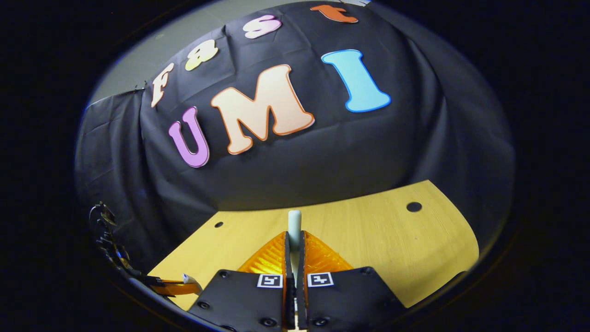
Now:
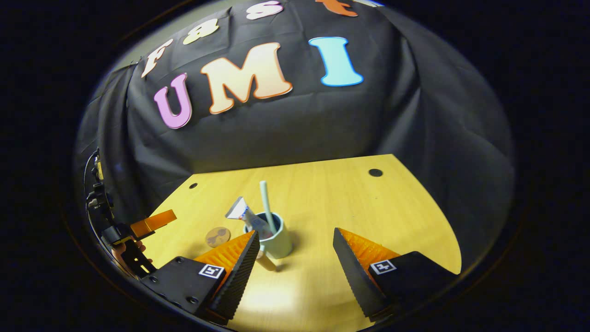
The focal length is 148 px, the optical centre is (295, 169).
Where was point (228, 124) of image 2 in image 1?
[250, 164]
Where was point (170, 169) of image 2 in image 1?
[195, 205]
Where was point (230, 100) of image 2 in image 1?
[248, 139]
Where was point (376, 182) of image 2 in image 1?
[415, 219]
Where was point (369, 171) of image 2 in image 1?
[407, 206]
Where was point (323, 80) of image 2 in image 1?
[348, 105]
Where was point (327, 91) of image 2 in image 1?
[355, 119]
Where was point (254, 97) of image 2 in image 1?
[274, 134]
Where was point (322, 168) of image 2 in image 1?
[357, 208]
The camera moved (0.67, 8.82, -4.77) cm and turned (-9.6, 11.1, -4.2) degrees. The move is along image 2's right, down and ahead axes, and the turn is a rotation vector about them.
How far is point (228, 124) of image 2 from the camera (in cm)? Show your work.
Match in image 1: (250, 164)
Lens distortion: too large to triangulate
Estimated depth ≈ 58.7 cm
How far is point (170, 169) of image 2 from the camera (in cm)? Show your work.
Match in image 1: (195, 205)
Lens distortion: too large to triangulate
Estimated depth ≈ 68.1 cm
